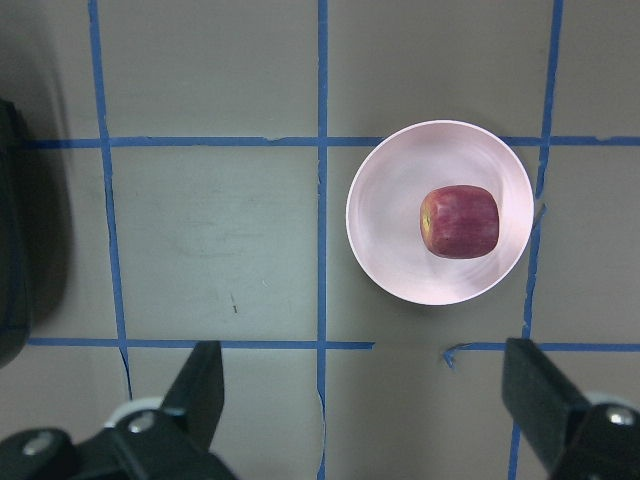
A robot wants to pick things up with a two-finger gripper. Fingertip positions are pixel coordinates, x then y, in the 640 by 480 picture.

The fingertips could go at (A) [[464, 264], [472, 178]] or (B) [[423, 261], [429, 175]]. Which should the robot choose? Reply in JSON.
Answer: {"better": "A", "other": "slips"}

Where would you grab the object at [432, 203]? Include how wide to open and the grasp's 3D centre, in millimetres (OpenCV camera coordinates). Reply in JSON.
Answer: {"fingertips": [[414, 222], [501, 220]], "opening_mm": 86, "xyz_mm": [130, -17, 469]}

